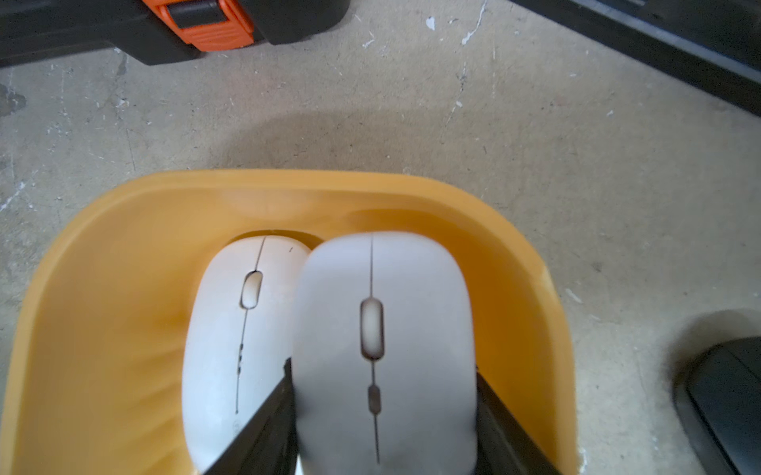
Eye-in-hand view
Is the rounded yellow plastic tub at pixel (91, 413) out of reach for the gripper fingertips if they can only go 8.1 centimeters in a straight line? Yes
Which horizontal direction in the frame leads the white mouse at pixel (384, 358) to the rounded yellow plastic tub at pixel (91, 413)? Left
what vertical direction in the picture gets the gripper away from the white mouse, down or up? Down
